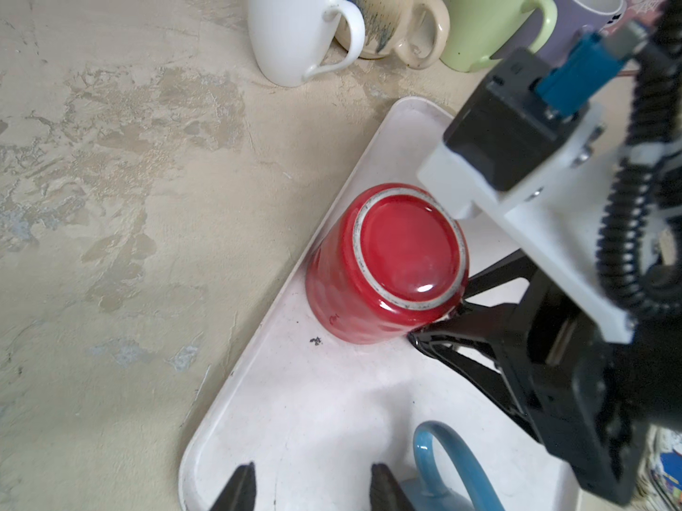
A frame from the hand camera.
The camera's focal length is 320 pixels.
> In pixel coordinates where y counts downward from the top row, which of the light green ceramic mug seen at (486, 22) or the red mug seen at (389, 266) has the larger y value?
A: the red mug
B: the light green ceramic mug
A
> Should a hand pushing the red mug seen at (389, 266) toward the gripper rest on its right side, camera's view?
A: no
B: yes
B
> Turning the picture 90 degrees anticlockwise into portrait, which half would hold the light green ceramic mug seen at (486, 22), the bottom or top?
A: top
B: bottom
A
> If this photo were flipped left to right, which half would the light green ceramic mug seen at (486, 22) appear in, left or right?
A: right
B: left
B
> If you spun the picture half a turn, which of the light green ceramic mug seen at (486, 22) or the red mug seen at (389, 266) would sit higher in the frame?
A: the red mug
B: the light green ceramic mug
A
